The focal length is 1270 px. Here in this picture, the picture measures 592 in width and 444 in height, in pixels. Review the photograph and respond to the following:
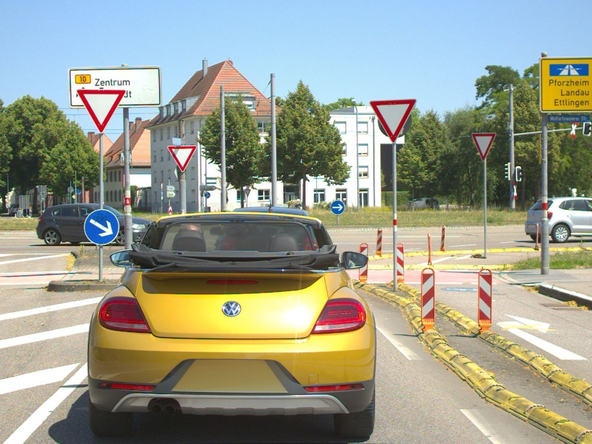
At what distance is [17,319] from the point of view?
648 inches

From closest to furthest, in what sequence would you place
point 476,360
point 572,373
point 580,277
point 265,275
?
point 265,275, point 572,373, point 476,360, point 580,277

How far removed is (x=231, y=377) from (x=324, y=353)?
0.54 meters

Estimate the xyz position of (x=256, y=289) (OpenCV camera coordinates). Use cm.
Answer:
(-23, 39, 748)

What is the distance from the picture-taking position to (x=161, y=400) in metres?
7.17

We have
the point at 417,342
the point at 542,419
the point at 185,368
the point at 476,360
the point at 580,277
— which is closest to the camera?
the point at 185,368

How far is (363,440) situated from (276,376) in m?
0.83

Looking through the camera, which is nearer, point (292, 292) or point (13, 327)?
point (292, 292)

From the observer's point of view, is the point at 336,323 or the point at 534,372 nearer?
the point at 336,323

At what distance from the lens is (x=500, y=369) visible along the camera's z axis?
11783 millimetres

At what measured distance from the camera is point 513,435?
27.7ft

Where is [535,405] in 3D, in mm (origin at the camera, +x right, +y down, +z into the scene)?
(1733, 1316, 9180)

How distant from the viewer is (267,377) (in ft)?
23.4

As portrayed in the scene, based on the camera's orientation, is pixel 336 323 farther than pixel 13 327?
No

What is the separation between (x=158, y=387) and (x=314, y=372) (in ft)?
2.89

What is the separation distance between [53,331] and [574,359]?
19.8ft

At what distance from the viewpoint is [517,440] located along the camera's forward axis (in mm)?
8216

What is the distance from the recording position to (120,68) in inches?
1000

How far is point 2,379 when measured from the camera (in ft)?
35.5

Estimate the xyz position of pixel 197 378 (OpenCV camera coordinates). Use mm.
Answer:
(-562, 886, 7209)

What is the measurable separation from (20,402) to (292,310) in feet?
10.1

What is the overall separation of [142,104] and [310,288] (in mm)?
18403

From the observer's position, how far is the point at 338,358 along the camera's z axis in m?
7.25
